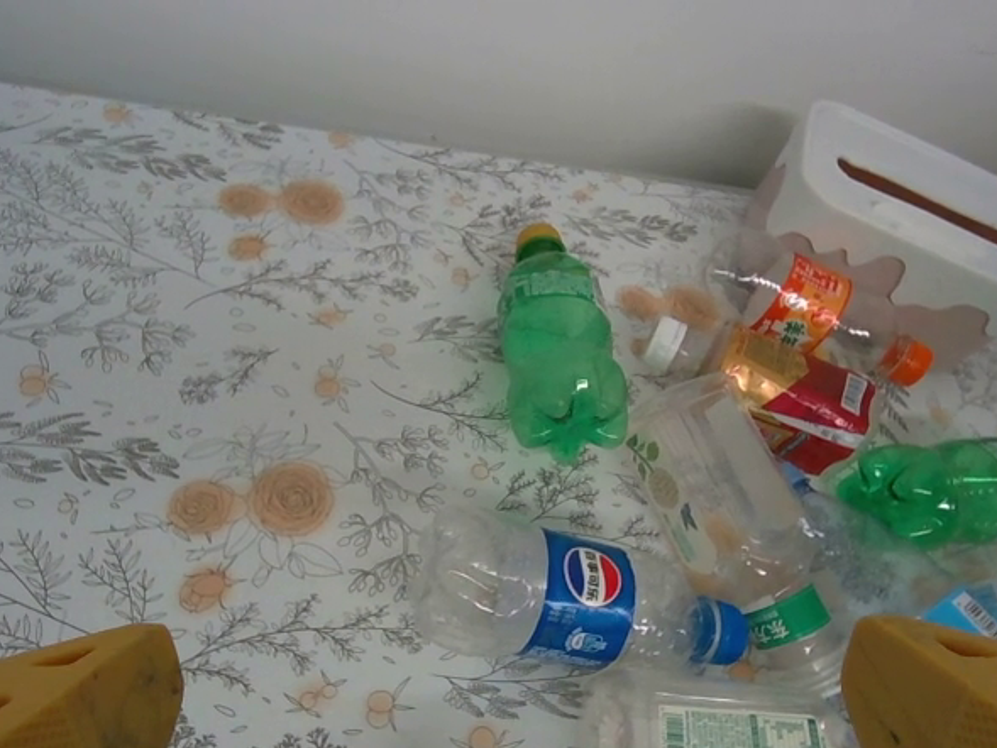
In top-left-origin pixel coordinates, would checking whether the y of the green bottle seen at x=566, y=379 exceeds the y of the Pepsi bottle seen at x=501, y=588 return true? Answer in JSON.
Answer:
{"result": "no"}
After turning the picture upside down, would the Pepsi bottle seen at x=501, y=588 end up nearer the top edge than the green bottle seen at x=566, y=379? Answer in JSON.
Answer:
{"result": "yes"}
